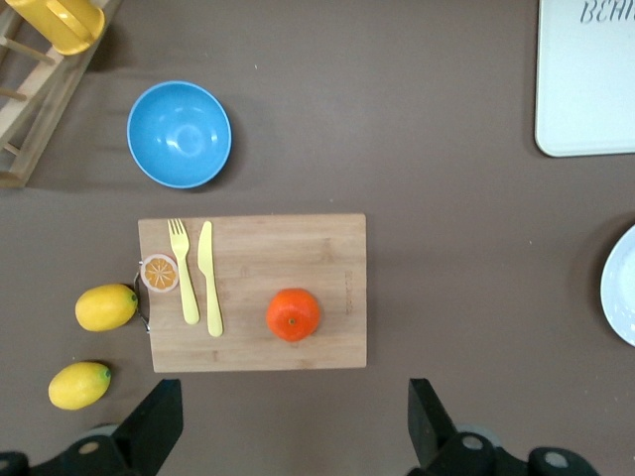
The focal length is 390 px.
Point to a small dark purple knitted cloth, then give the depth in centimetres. can't see any small dark purple knitted cloth
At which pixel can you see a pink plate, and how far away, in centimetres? can't see any pink plate
